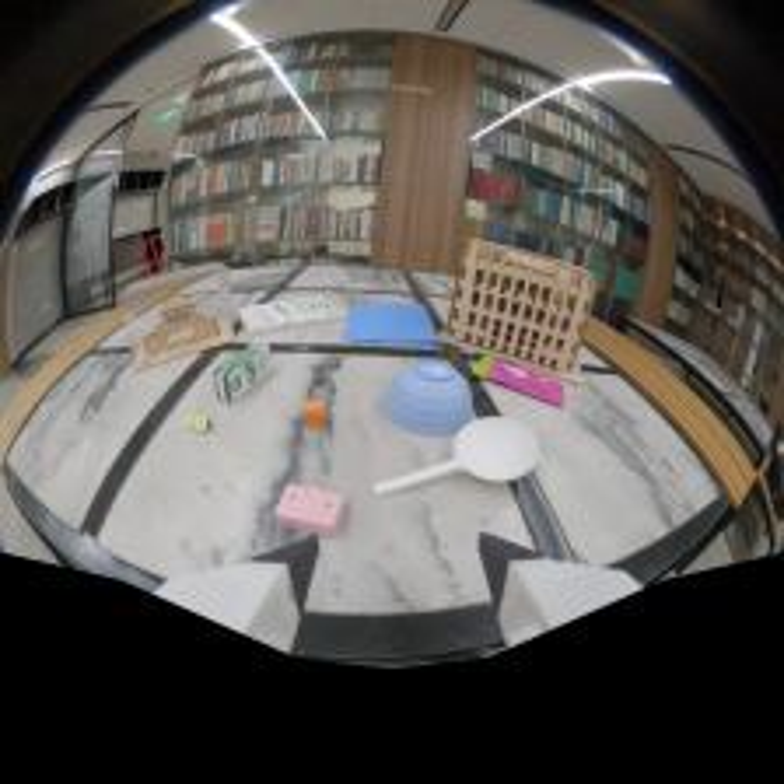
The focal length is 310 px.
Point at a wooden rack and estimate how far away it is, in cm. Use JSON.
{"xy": [519, 309], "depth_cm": 66.8}
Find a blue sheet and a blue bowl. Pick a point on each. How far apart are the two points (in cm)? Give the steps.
Blue sheet: at (390, 323), depth ≈ 81.4 cm
Blue bowl: at (428, 397), depth ≈ 44.2 cm
Difference across the image ≈ 20.4 cm
Depth difference = 81.4 − 44.2 = 37.2 cm
Straight-line distance = √(difference across the image² + depth difference²) = √(20.4² + 37.2²) = 42.4 cm
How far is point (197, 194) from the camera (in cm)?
166.9
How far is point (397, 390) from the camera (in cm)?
46.6
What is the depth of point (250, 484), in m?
0.33
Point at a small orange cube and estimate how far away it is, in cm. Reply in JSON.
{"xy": [316, 414], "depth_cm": 43.0}
